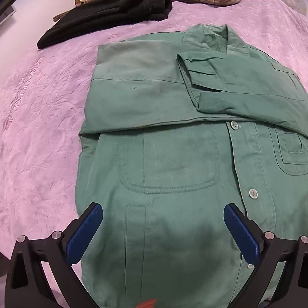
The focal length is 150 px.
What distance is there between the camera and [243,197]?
0.531ft

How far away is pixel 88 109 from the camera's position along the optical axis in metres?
0.198

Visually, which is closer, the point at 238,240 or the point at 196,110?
the point at 238,240

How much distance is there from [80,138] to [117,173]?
3.39 inches

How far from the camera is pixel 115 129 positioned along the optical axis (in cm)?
19.7

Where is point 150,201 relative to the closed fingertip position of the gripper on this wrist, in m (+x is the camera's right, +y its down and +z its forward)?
(-0.011, 0.016, 0.044)

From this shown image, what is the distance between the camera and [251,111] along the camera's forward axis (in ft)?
0.651

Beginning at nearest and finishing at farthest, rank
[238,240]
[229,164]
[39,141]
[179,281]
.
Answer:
[238,240], [179,281], [229,164], [39,141]

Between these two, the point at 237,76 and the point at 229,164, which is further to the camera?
the point at 237,76

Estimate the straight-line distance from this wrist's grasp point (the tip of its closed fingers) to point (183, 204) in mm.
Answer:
54

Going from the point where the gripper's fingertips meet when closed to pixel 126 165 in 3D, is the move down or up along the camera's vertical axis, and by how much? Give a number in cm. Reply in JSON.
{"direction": "up", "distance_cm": 2.6}

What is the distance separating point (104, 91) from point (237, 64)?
0.267m

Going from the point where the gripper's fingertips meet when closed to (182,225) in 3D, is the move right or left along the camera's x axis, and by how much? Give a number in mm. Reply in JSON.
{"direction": "right", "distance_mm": 27}

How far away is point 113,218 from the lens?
0.539ft

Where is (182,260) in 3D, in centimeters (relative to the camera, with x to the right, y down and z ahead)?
(3.4, 13.3, 14.5)

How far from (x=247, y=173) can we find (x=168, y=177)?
0.387 ft

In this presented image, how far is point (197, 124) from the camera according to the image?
208 mm

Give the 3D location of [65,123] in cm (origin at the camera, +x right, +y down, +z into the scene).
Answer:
(-16.1, -5.6, 22.6)

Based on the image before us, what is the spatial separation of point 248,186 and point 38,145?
367 millimetres

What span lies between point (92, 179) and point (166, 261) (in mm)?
142

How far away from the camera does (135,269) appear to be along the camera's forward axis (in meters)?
0.143

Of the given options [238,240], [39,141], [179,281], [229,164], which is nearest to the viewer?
[238,240]

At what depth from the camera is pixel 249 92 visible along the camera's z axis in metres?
0.213

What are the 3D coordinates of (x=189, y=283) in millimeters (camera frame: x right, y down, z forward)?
(44, 169, 130)

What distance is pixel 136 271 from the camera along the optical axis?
142 mm

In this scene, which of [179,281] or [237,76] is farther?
[237,76]

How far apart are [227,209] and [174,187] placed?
8.5cm
